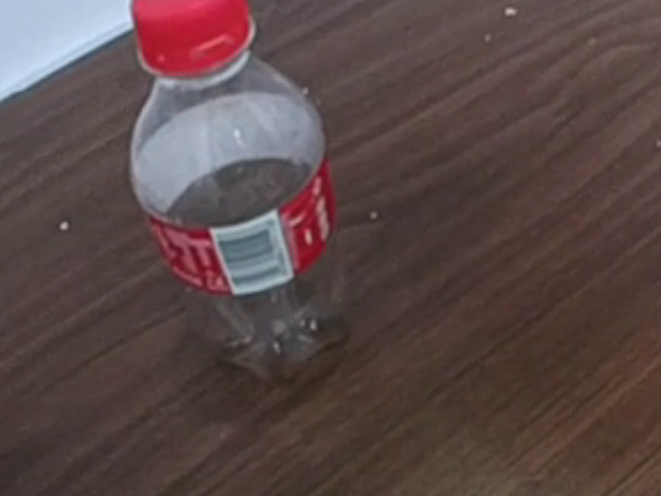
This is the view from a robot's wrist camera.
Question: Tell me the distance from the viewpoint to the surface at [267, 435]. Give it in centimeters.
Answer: Approximately 29 centimeters.

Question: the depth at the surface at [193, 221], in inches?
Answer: Its depth is about 9 inches.

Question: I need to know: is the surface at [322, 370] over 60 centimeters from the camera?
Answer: No.

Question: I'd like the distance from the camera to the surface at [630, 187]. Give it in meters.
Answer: 0.34 meters.

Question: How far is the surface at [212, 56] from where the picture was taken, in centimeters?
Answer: Roughly 20 centimeters.

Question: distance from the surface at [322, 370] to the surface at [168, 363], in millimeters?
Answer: Around 65 millimeters.

